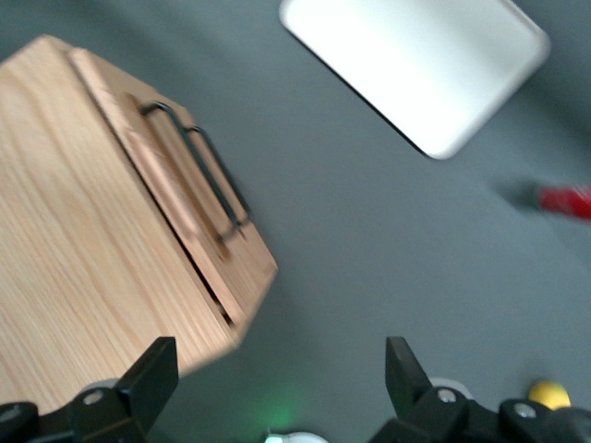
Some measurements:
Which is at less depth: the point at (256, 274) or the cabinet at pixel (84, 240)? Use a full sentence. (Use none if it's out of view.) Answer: Between the point at (256, 274) and the cabinet at pixel (84, 240), the one more in the foreground is the cabinet at pixel (84, 240).
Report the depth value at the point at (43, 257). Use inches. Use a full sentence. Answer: The distance from the camera to the point at (43, 257) is 12.8 inches.
